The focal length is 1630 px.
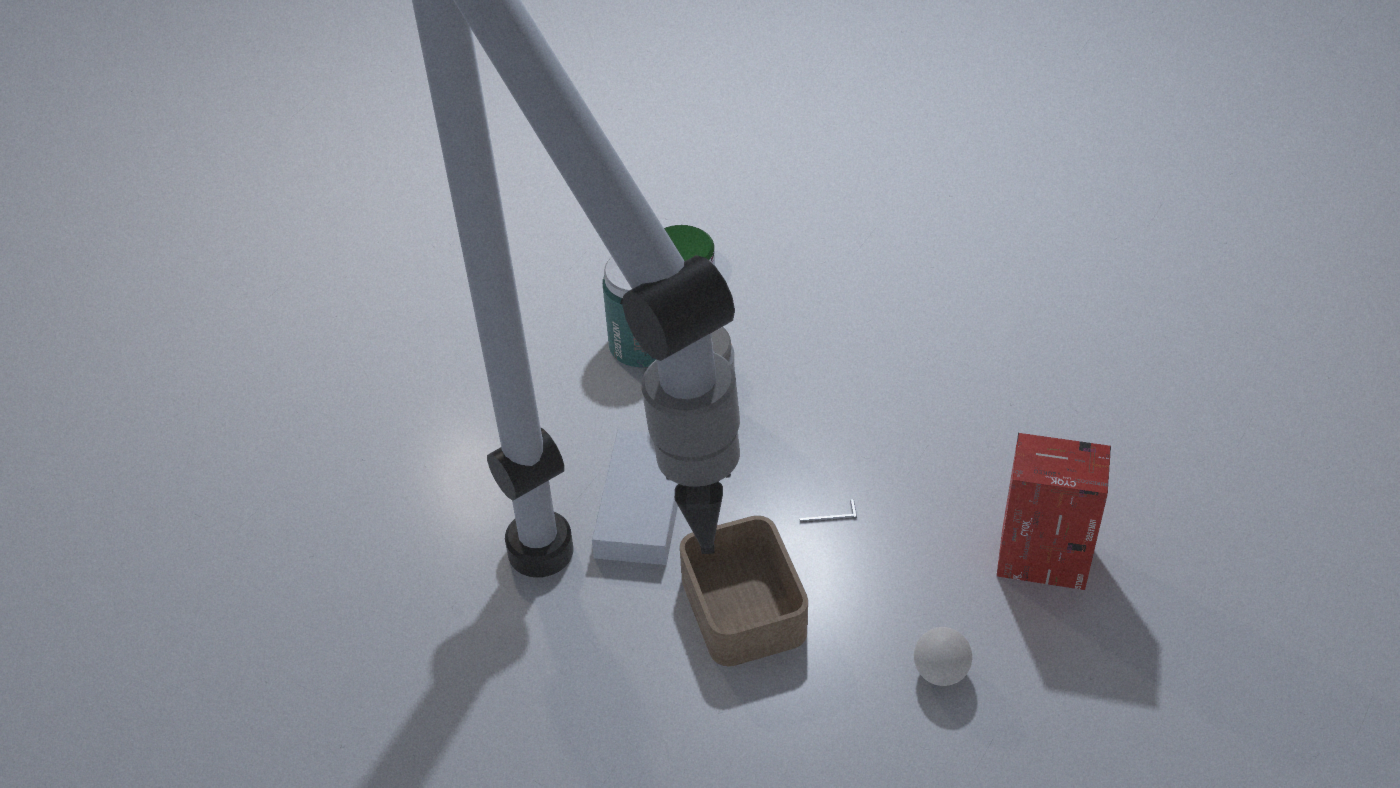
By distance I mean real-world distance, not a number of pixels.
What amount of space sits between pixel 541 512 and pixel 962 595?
1.443 ft

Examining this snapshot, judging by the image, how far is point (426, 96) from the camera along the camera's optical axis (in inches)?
90.00

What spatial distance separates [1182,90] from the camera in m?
2.24

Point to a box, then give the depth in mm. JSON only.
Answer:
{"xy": [1053, 510], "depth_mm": 1596}

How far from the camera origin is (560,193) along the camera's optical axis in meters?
2.13

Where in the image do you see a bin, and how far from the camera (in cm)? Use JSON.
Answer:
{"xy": [745, 592], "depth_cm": 168.5}

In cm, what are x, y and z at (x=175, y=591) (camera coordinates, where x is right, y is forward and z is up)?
(-55.1, 171.3, -20.7)

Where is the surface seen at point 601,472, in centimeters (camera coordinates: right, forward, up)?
(-10.9, 180.6, -8.7)

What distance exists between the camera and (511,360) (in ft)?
4.90

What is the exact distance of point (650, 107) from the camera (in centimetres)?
225.2

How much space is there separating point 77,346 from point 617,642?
80.1 centimetres

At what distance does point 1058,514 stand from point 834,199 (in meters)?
0.65

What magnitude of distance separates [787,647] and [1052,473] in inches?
12.36

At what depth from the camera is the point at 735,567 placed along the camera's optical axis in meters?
1.71

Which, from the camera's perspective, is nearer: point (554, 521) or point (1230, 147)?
point (554, 521)

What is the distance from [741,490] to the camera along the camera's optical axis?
1.78 meters

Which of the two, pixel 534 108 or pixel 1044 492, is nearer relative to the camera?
pixel 534 108

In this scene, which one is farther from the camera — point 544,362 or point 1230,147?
point 1230,147

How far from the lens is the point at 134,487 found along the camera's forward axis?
181.3 cm
